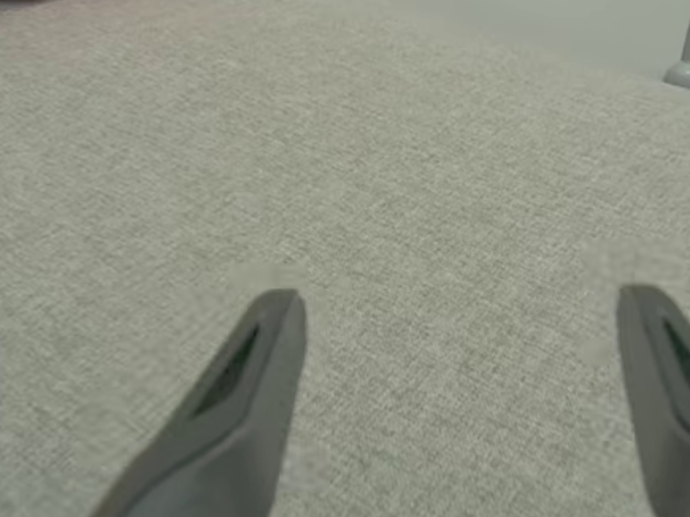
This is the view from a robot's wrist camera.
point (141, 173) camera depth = 260mm
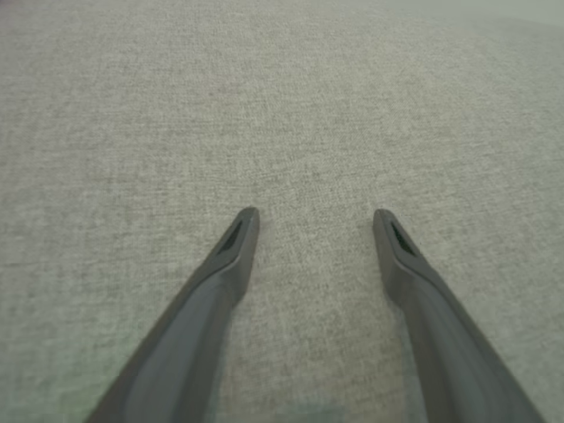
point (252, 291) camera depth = 85mm
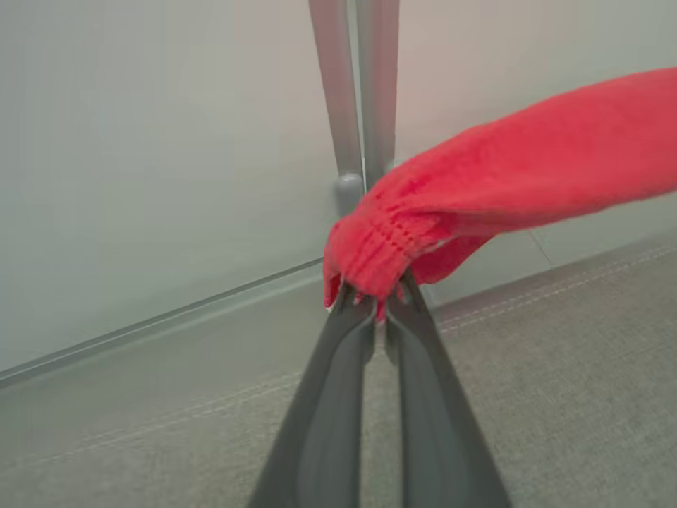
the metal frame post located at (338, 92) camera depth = 338mm
